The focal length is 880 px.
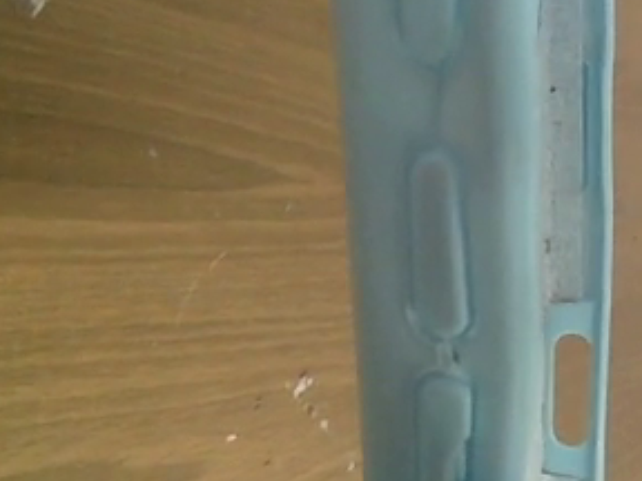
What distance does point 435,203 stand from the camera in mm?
62

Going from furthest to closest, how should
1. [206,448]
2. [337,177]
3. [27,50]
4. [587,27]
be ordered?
[337,177], [206,448], [27,50], [587,27]

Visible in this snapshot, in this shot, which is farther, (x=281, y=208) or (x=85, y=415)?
(x=281, y=208)

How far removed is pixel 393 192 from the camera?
0.063 m

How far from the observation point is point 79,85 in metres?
0.201

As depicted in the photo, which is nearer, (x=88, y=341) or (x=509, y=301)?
(x=509, y=301)

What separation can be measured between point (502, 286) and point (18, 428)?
6.07 inches

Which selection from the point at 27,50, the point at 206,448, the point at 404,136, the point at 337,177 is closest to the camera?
the point at 404,136

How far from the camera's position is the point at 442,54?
6.0 cm

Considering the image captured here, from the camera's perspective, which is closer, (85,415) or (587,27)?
(587,27)

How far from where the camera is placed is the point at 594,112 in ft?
0.535

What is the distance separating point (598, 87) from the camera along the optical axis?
165 millimetres

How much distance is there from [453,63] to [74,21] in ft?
0.515

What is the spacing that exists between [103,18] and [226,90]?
0.133 ft

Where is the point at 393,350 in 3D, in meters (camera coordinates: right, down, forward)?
(0.006, 0.008, 0.066)

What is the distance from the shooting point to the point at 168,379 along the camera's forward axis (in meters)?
0.224

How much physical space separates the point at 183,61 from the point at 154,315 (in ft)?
0.209

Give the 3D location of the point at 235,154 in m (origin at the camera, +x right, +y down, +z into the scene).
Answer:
(-0.022, -0.023, 0.240)

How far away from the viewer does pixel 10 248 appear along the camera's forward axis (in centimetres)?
18.9

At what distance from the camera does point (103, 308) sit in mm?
208

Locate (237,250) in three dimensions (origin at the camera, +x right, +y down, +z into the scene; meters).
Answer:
(-0.022, 0.003, 0.242)

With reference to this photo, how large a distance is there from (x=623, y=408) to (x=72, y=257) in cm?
39.1
